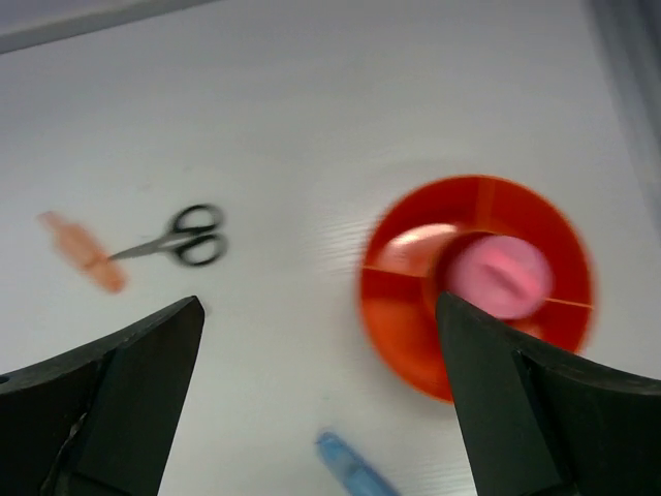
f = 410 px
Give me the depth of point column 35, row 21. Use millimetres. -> Close to 469 mm.
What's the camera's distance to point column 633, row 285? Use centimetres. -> About 32.5 cm.
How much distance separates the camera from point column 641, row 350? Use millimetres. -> 316 mm from the camera.
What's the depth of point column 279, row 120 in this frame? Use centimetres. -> I'd say 39.4 cm.
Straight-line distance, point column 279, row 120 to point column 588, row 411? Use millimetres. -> Roughly 376 mm.
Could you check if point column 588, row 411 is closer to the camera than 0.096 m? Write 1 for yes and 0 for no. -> 1
